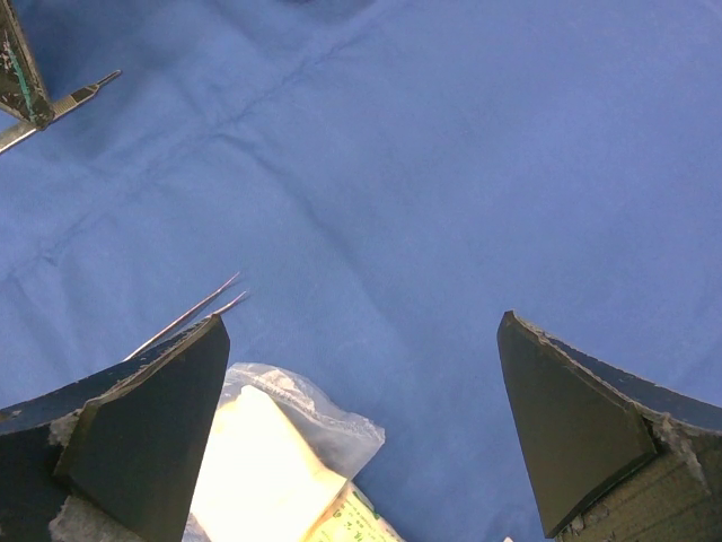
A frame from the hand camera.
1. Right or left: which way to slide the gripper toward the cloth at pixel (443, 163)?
Right
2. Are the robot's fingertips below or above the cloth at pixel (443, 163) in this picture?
Below
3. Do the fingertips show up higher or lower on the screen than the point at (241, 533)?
Higher
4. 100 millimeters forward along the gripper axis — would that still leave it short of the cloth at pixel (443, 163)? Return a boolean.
True
